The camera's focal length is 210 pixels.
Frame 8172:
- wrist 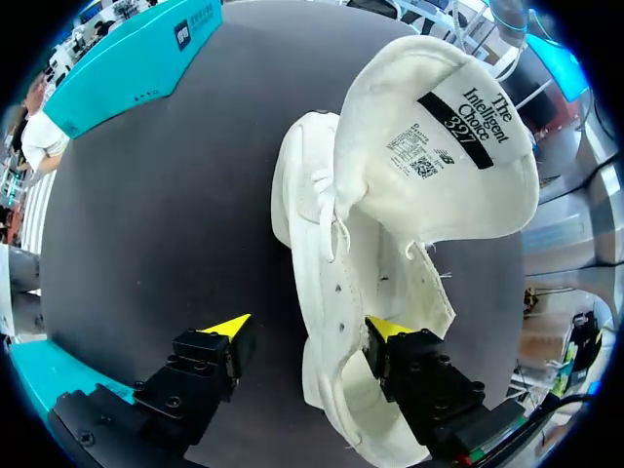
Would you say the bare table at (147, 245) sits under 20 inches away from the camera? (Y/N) Y
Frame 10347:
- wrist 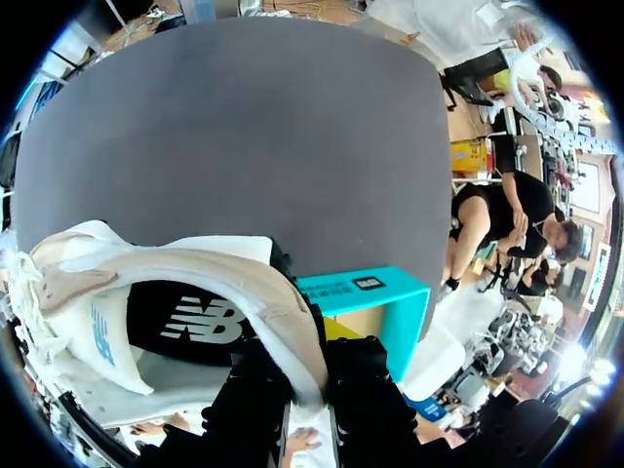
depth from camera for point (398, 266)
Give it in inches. 19.4 inches
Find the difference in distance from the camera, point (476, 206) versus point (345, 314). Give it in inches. 8.7 inches
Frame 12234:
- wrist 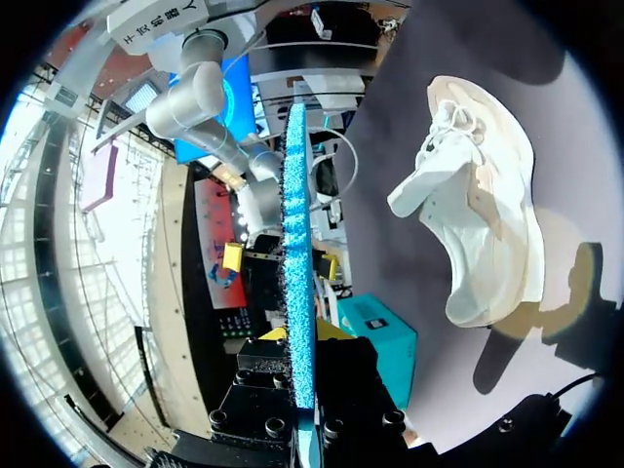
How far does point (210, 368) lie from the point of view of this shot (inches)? 195.0 inches
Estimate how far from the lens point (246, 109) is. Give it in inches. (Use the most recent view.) 46.9 inches
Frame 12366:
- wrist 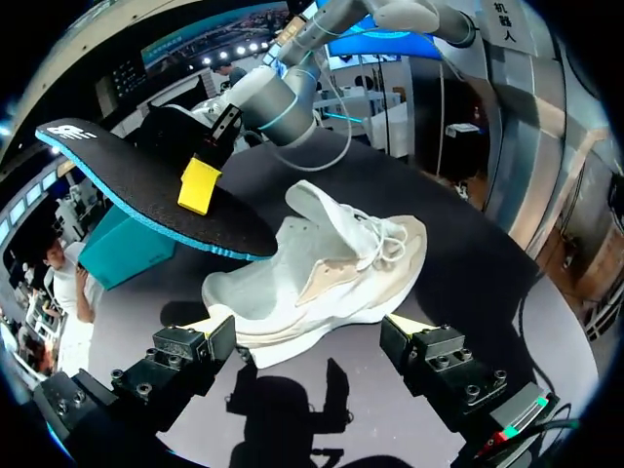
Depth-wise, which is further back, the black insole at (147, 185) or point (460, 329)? Point (460, 329)
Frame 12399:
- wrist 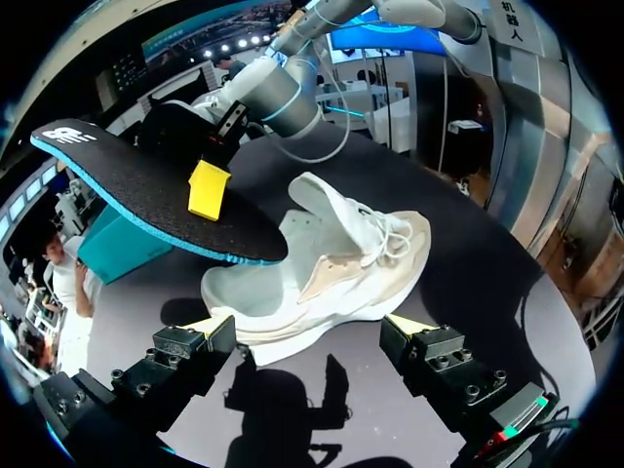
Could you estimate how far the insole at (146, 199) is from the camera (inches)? 3.4 inches
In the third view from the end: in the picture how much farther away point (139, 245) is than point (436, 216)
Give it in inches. 153.9 inches
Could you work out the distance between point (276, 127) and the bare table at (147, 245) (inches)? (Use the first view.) 7.6 inches
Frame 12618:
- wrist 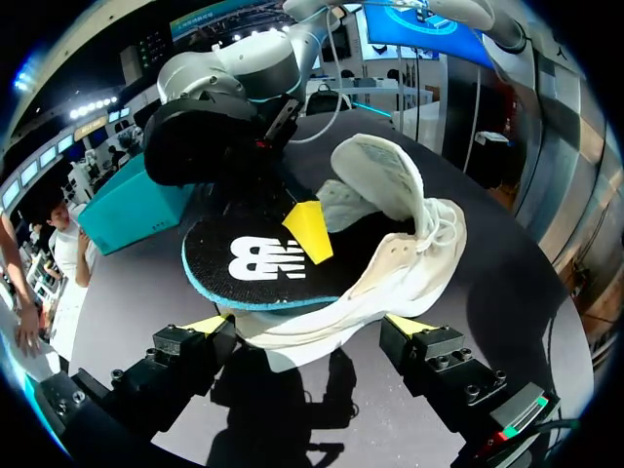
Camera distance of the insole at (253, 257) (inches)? 4.1 inches
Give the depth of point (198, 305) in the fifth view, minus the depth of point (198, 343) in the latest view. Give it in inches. 8.7 inches
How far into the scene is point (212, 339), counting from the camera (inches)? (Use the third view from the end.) 2.9 inches
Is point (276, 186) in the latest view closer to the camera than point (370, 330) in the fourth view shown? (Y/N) Y
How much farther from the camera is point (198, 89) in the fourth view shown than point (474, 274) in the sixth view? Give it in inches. 150.1 inches
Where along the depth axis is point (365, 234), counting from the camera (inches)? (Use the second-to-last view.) 6.7 inches
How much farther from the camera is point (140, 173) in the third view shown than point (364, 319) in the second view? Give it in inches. 132.4 inches
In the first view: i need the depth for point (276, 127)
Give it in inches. 8.3 inches
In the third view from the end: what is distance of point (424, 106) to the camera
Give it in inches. 54.3 inches
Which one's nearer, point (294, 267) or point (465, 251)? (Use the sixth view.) Point (294, 267)
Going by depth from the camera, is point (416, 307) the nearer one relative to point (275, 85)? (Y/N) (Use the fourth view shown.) Y
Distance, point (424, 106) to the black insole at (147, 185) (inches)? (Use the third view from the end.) 82.0 inches
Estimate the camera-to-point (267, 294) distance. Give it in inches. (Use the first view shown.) 7.0 inches
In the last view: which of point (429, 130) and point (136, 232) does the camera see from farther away Point (429, 130)
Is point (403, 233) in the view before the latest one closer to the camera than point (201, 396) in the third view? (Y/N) Y
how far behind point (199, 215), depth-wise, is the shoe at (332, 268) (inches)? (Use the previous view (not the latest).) 2.0 inches
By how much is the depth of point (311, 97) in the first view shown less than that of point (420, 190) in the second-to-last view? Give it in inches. 6.1 inches
